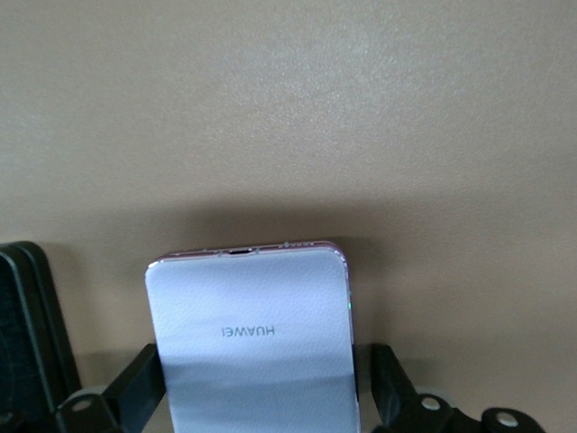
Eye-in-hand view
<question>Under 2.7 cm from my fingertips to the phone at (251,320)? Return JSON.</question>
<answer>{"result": false}</answer>
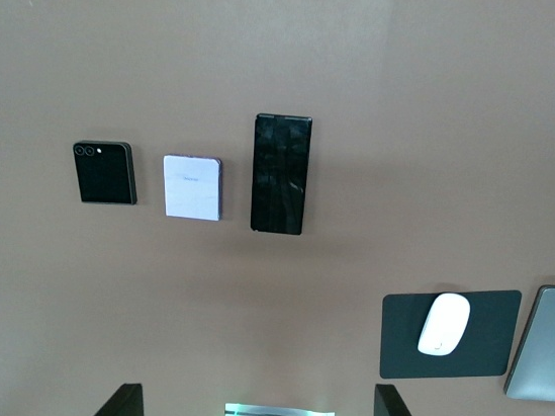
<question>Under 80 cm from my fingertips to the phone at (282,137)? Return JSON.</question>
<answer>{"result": true}</answer>
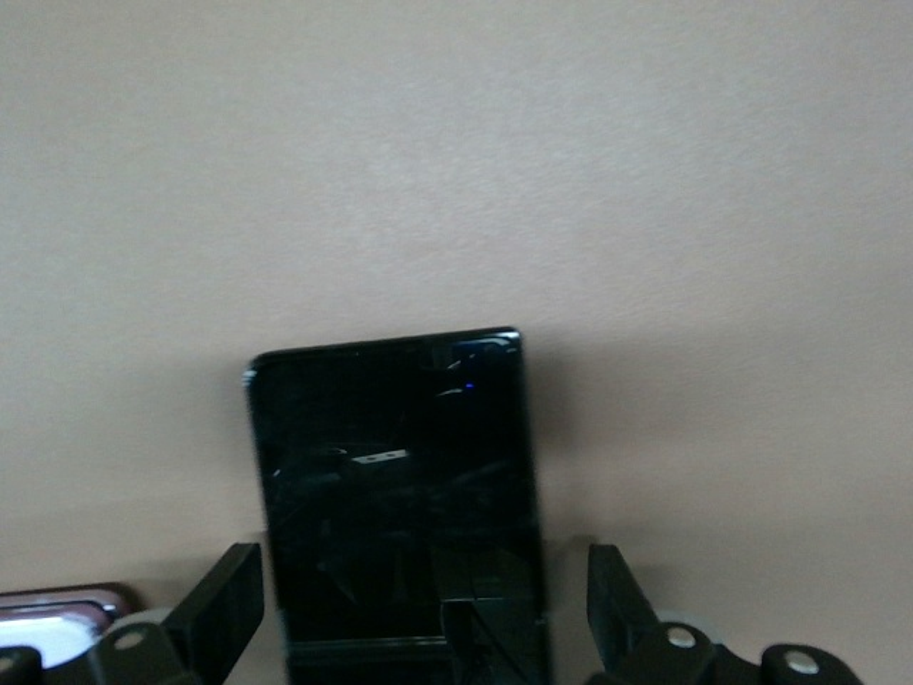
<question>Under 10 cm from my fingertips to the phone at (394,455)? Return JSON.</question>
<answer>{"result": true}</answer>
